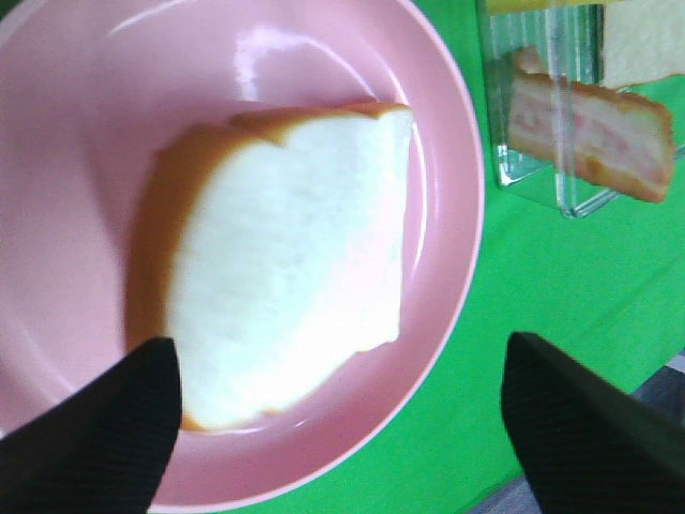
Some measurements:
<question>Work out how far pixel (207, 138) is from the camera's viewpoint. (in inches)</question>
<answer>7.0</answer>
<question>Say which is more distant from the camera: pixel (425, 154) or pixel (393, 242).</question>
<answer>pixel (425, 154)</answer>
<question>How far is pixel (245, 419) from me, looking through this camera? (in inches)</question>
<answer>7.1</answer>
<question>How far is pixel (207, 138) to pixel (393, 242)? (in inches)</question>
<answer>3.1</answer>
<question>Does the gap between the lens and pixel (192, 136) exceed 4 inches? Return a boolean.</question>
<answer>True</answer>
<question>Tell me the distance from the camera to pixel (265, 292). (in inches)</question>
<answer>6.8</answer>
<question>How far is it from pixel (192, 136) over to pixel (425, 154)? (in inches)</question>
<answer>4.2</answer>
